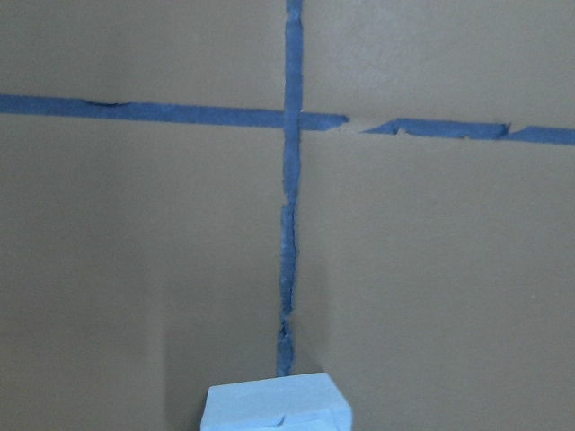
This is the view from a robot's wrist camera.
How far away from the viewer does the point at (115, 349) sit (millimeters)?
approx. 207 millimeters
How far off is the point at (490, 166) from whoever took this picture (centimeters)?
approx. 24.4 centimeters
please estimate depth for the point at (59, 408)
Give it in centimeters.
approx. 20.1 centimeters
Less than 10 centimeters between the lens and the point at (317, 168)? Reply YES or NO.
NO
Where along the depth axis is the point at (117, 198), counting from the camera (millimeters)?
approx. 217 millimeters
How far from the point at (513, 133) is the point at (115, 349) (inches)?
approx. 9.9 inches
